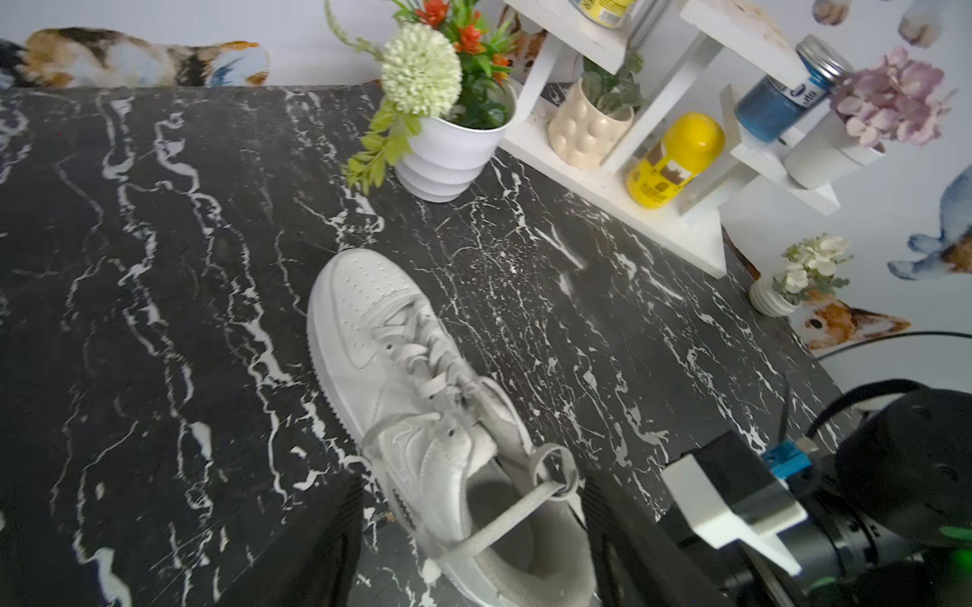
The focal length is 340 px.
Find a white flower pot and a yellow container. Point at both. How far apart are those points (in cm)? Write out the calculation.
White flower pot: pixel (585, 133), depth ≈ 46.8 cm
Yellow container: pixel (690, 146), depth ≈ 44.5 cm
Gap in the image plane ≈ 13.3 cm
Depth gap = 46.8 - 44.5 = 2.3 cm
Total distance = sqrt(gap in the image plane^2 + depth gap^2) = sqrt(13.3^2 + 2.3^2) = 13.5 cm
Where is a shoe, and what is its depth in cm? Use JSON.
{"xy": [433, 424], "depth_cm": 19.9}
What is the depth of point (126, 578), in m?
0.198
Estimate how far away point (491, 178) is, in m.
0.463
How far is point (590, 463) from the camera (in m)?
0.331
